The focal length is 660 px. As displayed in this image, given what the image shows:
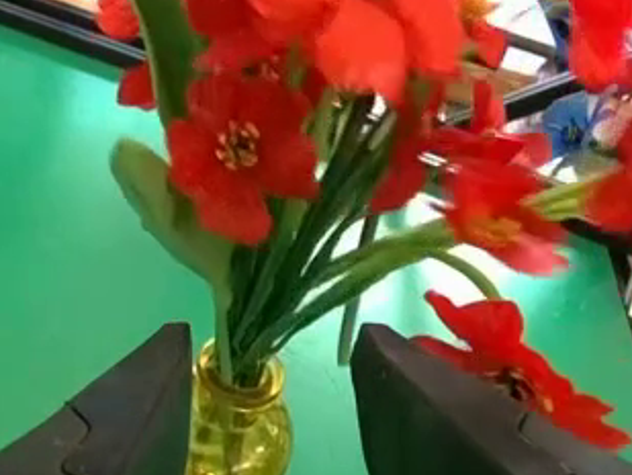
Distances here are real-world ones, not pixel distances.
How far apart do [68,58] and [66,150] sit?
7.19 inches

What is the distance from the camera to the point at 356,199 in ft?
0.41

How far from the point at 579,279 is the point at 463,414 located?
62.5 cm

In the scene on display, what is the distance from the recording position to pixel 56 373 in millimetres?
370

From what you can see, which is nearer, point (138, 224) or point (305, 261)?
point (305, 261)

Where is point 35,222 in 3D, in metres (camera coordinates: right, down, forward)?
(-0.206, -0.012, 0.462)

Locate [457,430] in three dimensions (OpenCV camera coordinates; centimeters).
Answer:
(1.5, 2.1, 7.5)

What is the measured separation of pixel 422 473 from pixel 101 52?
698 mm

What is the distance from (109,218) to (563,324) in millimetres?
385

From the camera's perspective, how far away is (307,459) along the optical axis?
1.282ft

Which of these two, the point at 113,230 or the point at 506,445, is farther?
the point at 113,230

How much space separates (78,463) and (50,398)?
330 mm

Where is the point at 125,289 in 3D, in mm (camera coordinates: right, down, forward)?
(-132, 36, 443)

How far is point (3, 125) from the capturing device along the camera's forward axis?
54.2 cm

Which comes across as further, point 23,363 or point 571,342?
point 571,342

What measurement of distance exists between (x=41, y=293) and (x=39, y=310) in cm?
1.5

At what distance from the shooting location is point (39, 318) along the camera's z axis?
39.6cm

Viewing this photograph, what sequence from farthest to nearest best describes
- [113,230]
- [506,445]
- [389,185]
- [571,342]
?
[571,342]
[113,230]
[389,185]
[506,445]

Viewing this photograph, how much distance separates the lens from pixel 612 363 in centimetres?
57.4

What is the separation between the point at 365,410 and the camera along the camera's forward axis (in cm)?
9.3

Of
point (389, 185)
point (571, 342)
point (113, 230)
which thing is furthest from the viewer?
point (571, 342)

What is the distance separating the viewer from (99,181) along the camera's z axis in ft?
1.74

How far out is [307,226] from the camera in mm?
131
